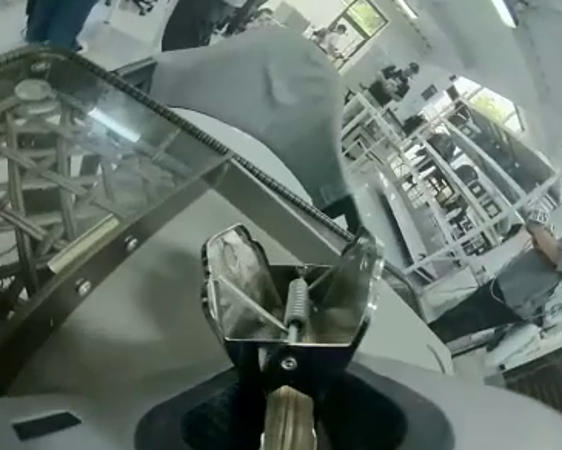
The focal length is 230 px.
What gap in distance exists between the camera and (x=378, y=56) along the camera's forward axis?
4.414 metres

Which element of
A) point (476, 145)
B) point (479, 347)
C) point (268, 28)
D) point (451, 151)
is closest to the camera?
point (268, 28)

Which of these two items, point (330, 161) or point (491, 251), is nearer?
point (330, 161)

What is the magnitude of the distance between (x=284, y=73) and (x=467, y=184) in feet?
8.835

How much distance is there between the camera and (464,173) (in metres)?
2.266

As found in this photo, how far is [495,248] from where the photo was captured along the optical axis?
189.2cm

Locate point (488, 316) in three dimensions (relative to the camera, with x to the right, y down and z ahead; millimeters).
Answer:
(1206, 531, 998)

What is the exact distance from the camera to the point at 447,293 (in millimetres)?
2226

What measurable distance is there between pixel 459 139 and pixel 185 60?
3400mm

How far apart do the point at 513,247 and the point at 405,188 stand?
2.331 meters

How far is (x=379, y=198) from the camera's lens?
3119 millimetres

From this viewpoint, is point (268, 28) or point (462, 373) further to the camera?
point (462, 373)

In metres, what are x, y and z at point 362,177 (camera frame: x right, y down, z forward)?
(1.161, -0.681, 3.164)

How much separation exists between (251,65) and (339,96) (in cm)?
22.6

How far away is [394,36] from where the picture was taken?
407.6cm

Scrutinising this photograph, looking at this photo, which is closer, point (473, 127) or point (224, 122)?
point (224, 122)

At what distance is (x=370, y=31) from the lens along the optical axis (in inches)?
166.34

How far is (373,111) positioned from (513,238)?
7.411ft

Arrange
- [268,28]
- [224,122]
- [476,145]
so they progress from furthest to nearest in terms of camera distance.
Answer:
[476,145], [224,122], [268,28]

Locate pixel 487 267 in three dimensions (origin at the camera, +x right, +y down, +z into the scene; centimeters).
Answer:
(215.7, 43.3, 188.7)

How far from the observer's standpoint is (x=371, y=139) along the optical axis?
313.4 centimetres

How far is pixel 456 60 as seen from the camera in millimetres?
3269

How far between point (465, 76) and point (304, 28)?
136.52 inches
